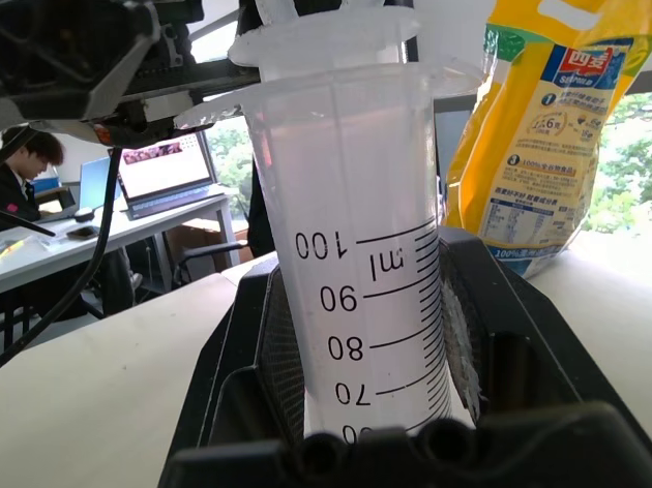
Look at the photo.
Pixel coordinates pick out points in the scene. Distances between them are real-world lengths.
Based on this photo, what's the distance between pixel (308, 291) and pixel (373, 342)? 15 mm
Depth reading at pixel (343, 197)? 70 mm
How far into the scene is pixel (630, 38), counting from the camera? 331 mm
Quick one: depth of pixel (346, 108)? 67 mm
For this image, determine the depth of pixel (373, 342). 77 mm
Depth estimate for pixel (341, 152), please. 68 mm
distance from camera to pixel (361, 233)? 71 mm
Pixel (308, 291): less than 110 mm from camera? yep
